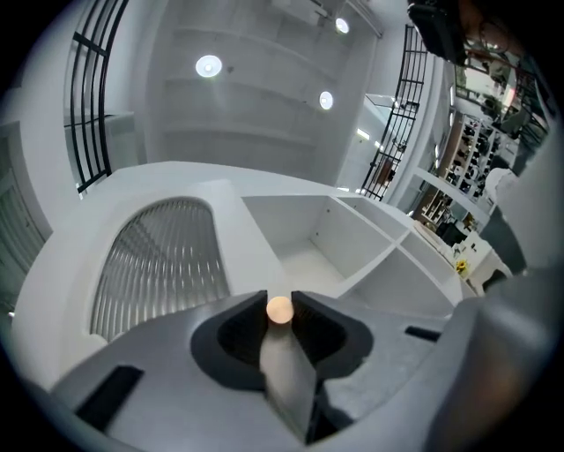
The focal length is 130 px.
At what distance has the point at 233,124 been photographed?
3048mm

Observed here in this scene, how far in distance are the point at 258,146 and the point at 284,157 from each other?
3.192 ft

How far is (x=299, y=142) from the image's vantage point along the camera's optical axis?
414.4 cm

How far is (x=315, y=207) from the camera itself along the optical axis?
53.7 centimetres

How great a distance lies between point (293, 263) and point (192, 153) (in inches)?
164.91

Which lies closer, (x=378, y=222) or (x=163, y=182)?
(x=378, y=222)

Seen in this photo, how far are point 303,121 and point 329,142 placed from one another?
1234 millimetres

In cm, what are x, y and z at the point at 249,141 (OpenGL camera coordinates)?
(-95.6, 257.8, -354.8)

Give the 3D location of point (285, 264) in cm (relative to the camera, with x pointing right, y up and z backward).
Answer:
(1.3, -14.4, -50.4)

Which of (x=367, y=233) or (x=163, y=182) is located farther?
(x=163, y=182)

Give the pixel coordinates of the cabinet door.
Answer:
[163,265]

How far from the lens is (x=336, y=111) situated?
3.590m

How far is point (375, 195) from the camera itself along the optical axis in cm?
384.3

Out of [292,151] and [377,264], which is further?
[292,151]

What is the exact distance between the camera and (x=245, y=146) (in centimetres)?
359.3

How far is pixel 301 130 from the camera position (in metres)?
3.885

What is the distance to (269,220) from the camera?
17.73 inches

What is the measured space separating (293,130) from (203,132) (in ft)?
9.120
